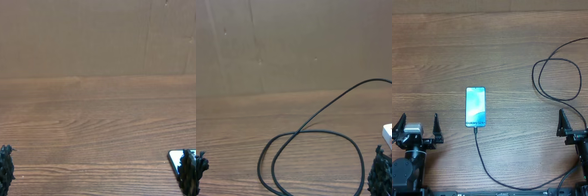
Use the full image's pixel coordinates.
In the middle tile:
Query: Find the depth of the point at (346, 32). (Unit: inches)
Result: It's roughly 21.6 inches from the lens.
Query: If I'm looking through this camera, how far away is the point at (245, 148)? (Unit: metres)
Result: The camera is 0.390 metres from the point at (245, 148).
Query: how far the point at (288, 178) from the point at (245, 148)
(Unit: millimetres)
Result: Roughly 133 millimetres in a straight line.
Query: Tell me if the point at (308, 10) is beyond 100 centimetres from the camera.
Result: Nope.
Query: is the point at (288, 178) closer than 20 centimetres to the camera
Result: Nope.
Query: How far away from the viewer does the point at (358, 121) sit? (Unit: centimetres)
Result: It's about 44.5 centimetres away.
